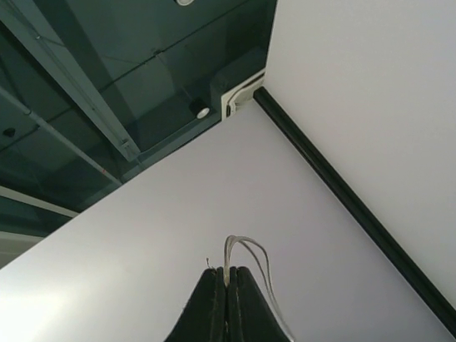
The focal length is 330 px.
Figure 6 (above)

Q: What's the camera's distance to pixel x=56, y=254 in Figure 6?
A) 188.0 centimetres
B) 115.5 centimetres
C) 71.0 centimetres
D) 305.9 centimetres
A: C) 71.0 centimetres
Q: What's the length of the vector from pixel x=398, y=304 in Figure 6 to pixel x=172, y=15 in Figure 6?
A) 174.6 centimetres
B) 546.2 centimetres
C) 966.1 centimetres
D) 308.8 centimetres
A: D) 308.8 centimetres
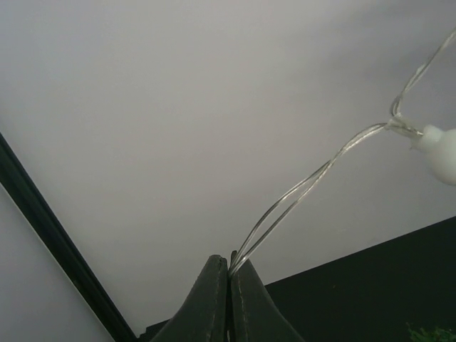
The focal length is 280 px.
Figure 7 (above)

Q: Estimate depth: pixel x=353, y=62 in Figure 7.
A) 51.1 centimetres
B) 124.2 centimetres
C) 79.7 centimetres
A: A) 51.1 centimetres
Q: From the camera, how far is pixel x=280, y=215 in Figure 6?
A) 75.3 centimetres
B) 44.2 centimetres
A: A) 75.3 centimetres
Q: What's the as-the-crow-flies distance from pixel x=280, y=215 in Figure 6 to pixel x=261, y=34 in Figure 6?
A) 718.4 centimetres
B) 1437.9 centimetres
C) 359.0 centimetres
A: C) 359.0 centimetres
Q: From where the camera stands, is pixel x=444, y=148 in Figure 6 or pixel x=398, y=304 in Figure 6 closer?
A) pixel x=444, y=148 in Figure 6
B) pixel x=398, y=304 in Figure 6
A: A) pixel x=444, y=148 in Figure 6
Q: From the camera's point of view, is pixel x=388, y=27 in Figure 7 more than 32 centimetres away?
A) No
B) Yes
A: B) Yes
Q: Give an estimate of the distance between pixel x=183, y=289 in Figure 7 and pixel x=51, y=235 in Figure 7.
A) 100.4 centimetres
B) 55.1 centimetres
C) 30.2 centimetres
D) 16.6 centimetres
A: C) 30.2 centimetres
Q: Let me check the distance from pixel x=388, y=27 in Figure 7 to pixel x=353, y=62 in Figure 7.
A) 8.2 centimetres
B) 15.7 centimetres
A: A) 8.2 centimetres
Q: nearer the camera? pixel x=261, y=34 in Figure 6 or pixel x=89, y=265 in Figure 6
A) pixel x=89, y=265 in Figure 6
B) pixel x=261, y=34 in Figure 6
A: A) pixel x=89, y=265 in Figure 6
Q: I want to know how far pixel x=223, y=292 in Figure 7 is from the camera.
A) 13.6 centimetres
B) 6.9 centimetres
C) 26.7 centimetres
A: B) 6.9 centimetres
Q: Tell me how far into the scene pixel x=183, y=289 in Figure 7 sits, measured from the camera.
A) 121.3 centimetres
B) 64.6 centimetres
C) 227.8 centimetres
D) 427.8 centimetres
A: B) 64.6 centimetres
